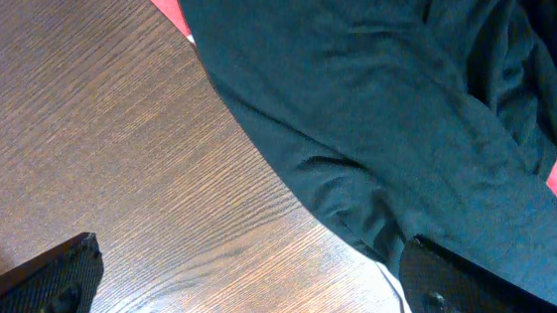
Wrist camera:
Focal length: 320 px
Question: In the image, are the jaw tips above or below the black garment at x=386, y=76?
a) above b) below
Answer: b)

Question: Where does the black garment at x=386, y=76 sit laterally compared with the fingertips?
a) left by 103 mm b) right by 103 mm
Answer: b)

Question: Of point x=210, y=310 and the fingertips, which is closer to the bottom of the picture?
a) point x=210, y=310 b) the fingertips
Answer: a)

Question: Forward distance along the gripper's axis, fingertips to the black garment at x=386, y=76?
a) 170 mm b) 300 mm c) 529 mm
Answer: a)

